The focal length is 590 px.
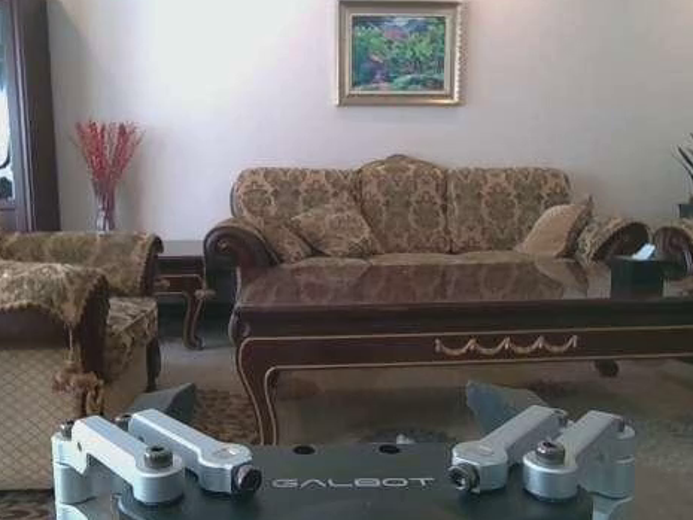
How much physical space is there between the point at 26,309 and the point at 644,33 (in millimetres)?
4038

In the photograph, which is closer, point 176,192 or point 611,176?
point 176,192

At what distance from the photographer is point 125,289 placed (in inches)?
86.10

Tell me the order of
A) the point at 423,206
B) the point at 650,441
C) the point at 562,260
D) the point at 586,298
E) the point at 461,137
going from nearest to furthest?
the point at 586,298 → the point at 650,441 → the point at 562,260 → the point at 423,206 → the point at 461,137

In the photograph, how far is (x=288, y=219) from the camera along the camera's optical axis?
335.6cm

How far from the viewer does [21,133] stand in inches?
123.67

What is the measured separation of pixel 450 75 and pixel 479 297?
2.35 metres

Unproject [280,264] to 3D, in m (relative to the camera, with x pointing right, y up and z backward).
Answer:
(-0.340, -0.024, -3.004)

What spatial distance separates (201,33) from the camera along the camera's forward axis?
141.05 inches

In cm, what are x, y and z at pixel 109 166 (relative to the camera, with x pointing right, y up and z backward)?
(-144.7, 57.3, -348.4)

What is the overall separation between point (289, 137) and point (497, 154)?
4.438 ft

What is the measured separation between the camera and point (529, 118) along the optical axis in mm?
3896

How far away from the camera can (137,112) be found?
3.60 m

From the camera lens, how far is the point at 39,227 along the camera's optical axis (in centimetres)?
329.0

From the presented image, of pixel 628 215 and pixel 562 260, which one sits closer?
pixel 562 260

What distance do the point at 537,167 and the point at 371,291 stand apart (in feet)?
7.03

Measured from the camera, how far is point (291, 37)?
3652 millimetres

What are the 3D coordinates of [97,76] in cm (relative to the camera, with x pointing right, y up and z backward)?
(-154.8, 114.1, -353.7)

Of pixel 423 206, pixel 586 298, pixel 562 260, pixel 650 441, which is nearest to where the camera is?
pixel 586 298

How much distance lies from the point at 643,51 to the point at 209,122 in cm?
283.6

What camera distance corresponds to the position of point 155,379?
2545 mm

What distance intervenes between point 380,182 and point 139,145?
153.6 cm

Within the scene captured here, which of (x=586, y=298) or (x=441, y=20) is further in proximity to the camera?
(x=441, y=20)
